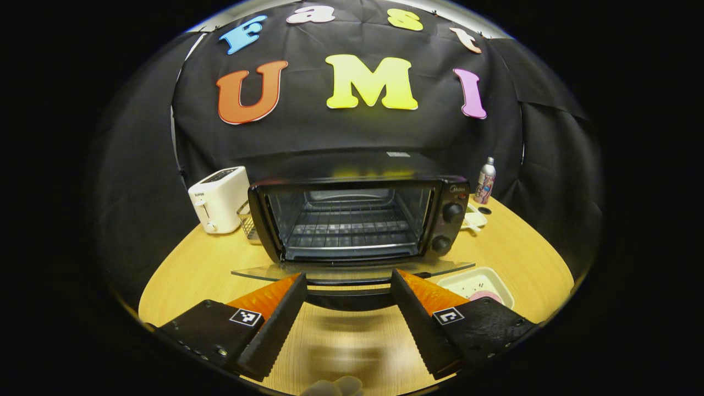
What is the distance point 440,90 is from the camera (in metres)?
0.49

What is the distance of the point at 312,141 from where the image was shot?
0.55 meters

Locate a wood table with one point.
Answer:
(341, 341)

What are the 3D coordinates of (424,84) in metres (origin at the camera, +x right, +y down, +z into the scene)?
(0.285, -0.514, 0.490)

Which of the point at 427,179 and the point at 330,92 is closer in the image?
the point at 427,179

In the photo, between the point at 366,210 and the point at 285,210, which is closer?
the point at 285,210

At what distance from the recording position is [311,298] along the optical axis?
0.14 metres

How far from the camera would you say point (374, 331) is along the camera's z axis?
178 mm

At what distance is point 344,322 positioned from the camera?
196 millimetres

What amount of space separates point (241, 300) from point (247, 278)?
0.763ft

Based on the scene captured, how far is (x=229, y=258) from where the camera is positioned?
29.9cm

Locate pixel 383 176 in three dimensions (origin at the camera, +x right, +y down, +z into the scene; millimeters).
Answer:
(43, -37, 221)

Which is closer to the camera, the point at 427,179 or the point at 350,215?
the point at 427,179

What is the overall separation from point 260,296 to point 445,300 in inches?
4.88

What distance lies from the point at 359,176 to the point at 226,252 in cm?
35.3

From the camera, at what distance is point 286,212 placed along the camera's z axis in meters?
0.29

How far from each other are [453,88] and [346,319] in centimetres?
87.3

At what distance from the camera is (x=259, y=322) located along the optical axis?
60mm
